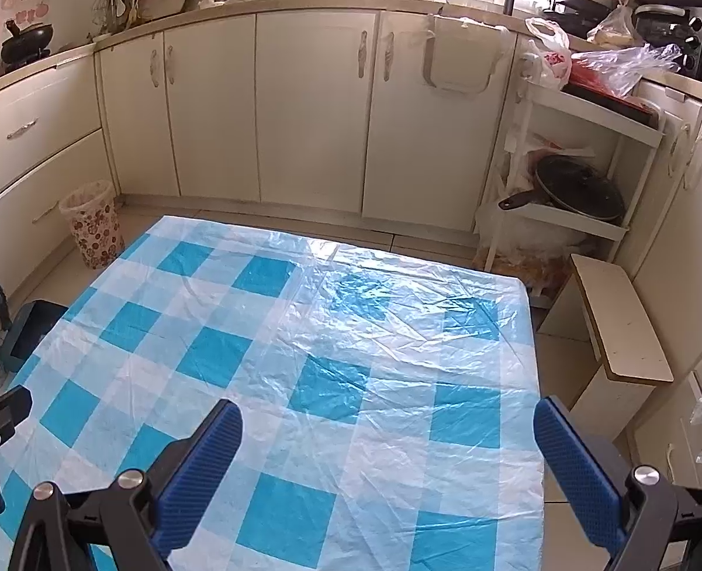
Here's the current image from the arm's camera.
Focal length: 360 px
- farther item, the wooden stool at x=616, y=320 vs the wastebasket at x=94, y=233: the wastebasket
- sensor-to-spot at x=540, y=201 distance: 755 millimeters
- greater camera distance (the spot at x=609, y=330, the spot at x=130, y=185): the spot at x=130, y=185
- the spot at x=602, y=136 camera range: 777 millimeters
